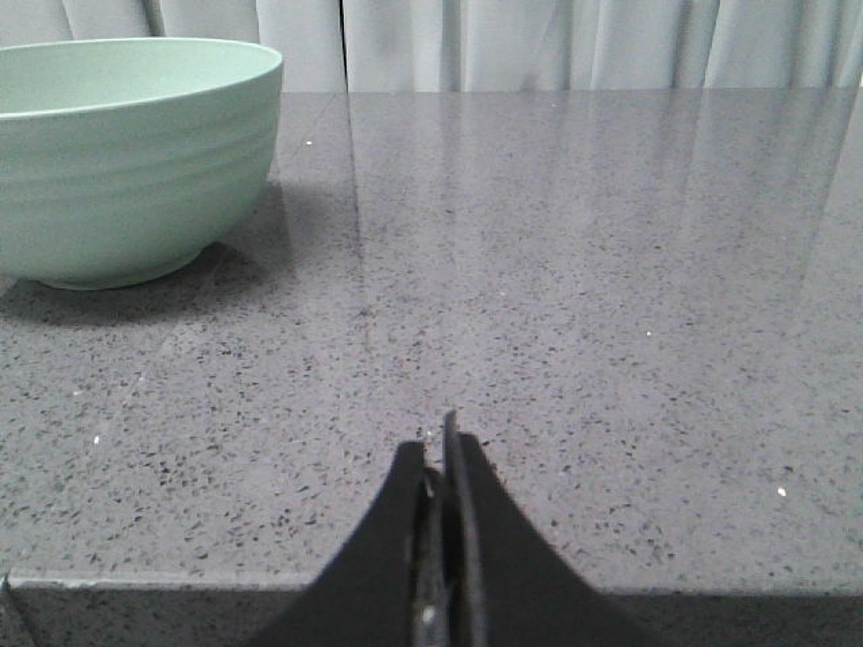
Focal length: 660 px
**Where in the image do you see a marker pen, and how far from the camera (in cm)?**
I don't see the marker pen anywhere in the frame.

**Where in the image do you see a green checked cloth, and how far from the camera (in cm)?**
No green checked cloth in view, so I can't say.

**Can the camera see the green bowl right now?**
Yes.

